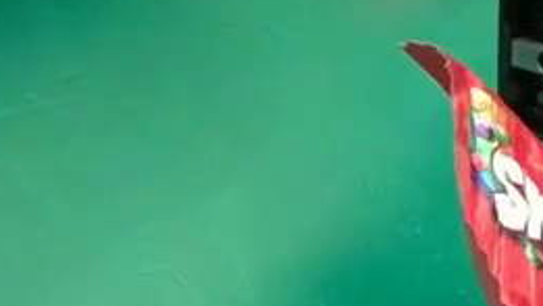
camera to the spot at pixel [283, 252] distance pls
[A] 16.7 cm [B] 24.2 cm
[B]
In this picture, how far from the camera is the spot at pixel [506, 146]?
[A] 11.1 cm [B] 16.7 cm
[A]
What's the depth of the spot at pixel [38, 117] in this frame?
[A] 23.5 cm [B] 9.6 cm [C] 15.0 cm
[A]
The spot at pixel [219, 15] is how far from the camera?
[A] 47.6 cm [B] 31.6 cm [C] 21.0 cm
[B]
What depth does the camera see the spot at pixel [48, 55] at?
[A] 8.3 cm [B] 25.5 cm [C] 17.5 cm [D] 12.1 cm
[B]
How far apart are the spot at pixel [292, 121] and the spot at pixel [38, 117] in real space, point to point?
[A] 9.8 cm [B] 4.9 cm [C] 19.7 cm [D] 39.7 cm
[A]
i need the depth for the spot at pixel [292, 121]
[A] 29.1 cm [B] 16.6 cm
[A]
